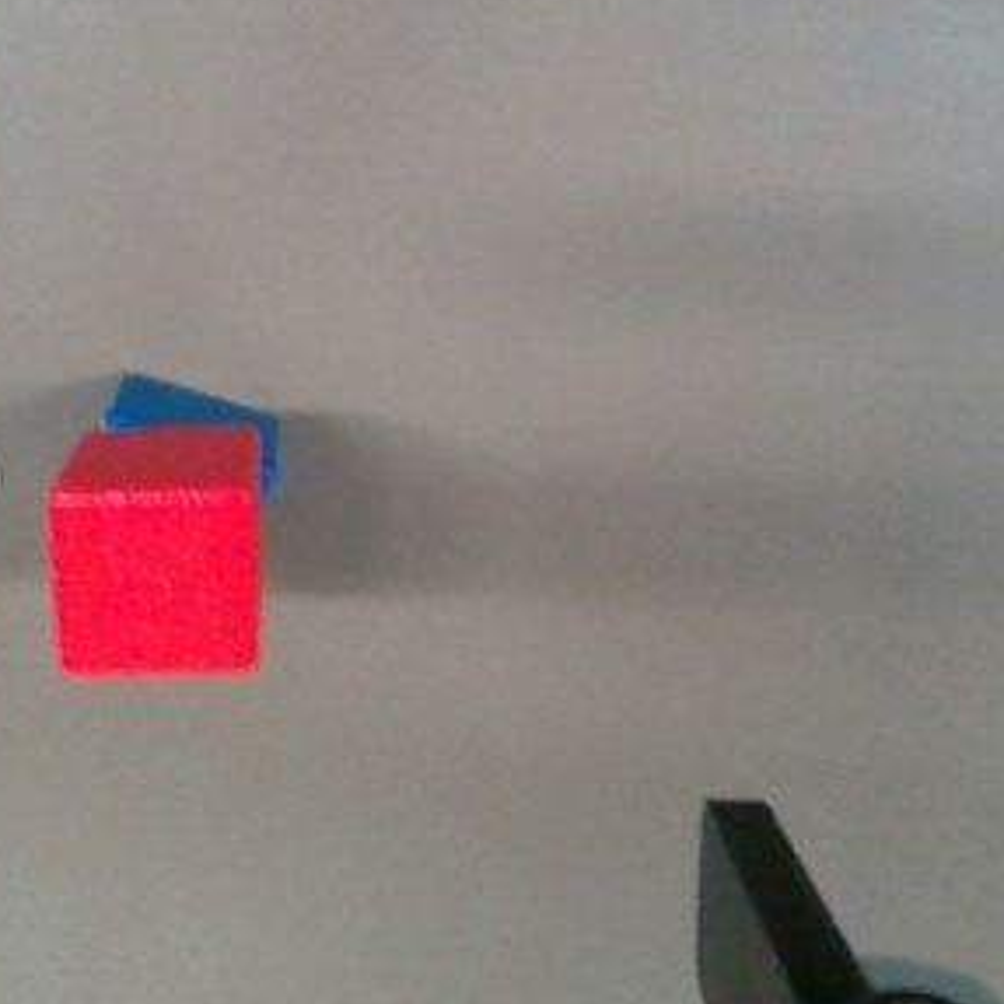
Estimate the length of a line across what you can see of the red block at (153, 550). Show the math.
Physical size ≈ 5.1 cm
Opposite edges: (50, 550), (260, 550)
Size in pixels = 260 − 50 = 210 px
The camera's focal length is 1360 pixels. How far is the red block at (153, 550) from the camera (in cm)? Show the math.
Distance from the camera = focal length × physical size / size in pixels = 1360 × 5.1 / 210 = 33.0 cm
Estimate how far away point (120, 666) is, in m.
0.336
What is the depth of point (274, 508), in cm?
42.4
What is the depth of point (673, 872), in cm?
46.3
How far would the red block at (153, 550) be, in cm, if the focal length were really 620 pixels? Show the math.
Distance from the camera = focal length × physical size / size in pixels = 620 × 5.1 / 210 = 15.1 cm
